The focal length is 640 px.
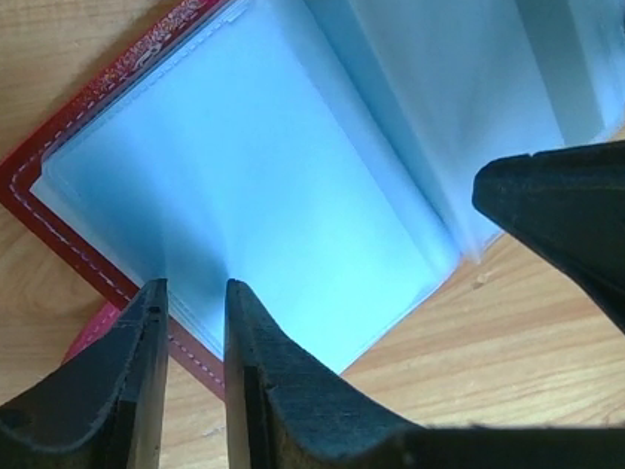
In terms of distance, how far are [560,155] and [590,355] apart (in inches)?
4.92

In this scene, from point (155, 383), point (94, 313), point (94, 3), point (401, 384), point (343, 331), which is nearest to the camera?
point (155, 383)

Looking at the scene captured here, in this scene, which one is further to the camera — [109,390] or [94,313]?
[94,313]

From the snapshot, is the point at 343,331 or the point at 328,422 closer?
the point at 328,422

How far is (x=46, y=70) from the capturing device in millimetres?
122

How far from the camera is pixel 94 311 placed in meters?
0.147

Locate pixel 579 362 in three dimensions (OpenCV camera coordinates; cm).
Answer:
(8.8, 4.3, 23.4)

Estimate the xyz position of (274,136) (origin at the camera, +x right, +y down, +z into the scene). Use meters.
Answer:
(-0.009, -0.022, 0.143)

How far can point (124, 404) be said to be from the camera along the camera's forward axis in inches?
3.03

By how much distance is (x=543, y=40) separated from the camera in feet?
0.538

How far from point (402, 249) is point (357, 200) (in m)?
0.020

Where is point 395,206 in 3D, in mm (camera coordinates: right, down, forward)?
(19, -7, 163)

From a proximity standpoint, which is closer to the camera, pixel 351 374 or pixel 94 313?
pixel 94 313

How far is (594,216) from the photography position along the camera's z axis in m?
0.130

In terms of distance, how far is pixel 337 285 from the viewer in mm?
165

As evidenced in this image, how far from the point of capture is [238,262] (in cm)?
15.1

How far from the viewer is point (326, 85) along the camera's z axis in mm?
144

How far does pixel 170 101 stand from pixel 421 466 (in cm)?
11.0

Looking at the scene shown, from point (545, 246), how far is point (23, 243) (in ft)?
0.369

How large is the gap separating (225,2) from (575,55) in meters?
0.091

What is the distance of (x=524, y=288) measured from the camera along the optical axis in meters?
0.209

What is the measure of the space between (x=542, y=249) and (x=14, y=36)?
11.8 centimetres

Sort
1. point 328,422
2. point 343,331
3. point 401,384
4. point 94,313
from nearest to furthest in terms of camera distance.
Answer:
point 328,422 < point 94,313 < point 343,331 < point 401,384
